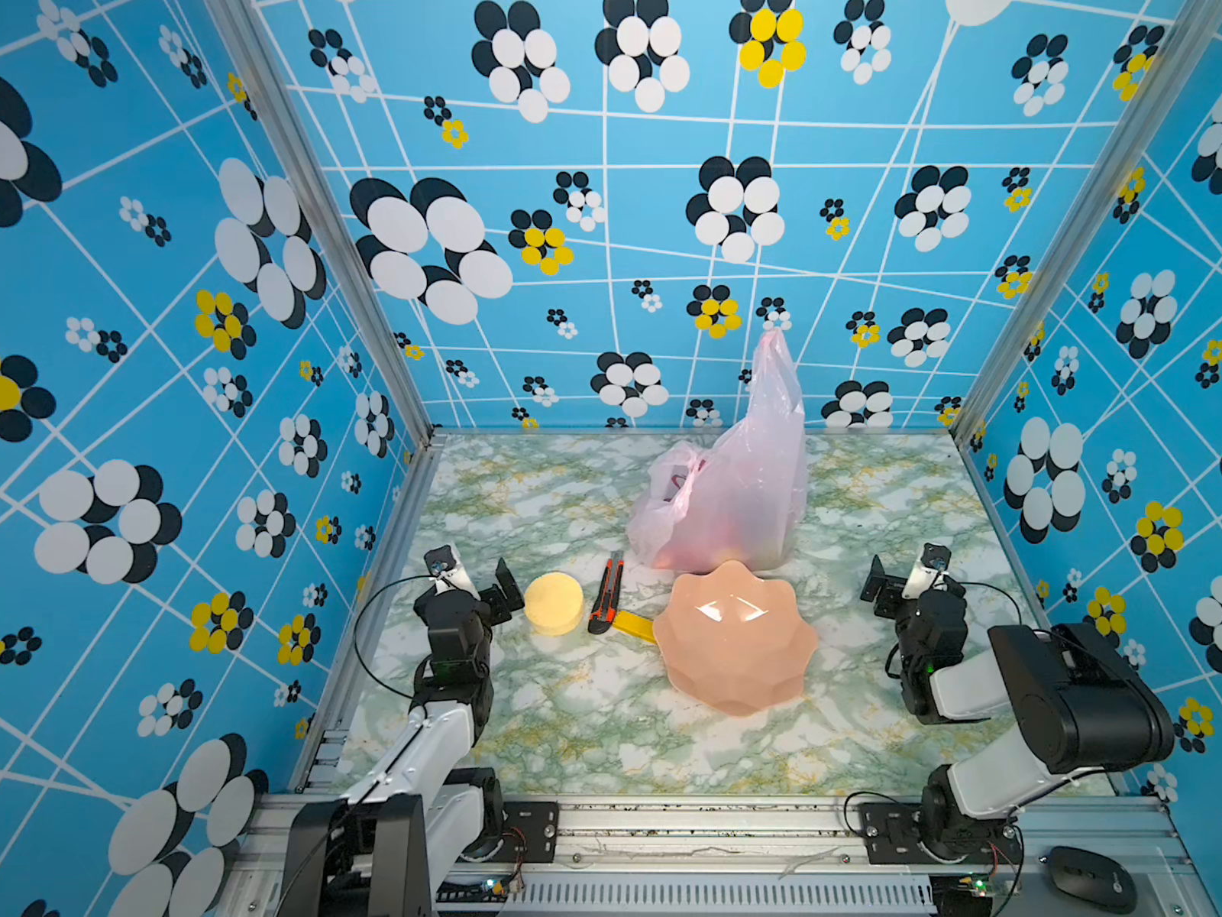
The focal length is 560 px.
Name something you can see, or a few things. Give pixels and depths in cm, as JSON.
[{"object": "pink plastic bag", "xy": [733, 499], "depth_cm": 90.1}, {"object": "yellow flat piece", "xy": [630, 623], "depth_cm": 93.8}, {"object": "pink scalloped fruit plate", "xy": [732, 639], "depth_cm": 92.7}]
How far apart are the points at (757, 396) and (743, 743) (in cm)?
51.6
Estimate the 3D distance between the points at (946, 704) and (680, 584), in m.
0.42
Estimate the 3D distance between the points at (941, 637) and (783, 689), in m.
0.25
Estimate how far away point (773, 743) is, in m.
0.83
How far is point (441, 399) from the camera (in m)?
1.21
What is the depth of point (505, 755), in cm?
81.9
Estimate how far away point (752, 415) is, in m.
0.86
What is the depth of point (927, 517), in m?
1.08
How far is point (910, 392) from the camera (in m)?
1.19
